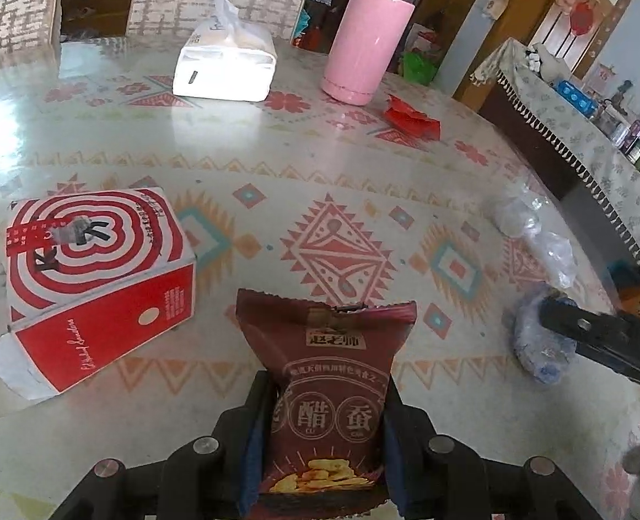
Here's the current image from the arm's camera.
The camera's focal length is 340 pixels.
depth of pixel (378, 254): 8.7 in
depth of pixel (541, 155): 45.5 in
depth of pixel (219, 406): 5.2 in
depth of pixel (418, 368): 6.8 in
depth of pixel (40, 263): 3.6 in
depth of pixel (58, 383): 3.9 in
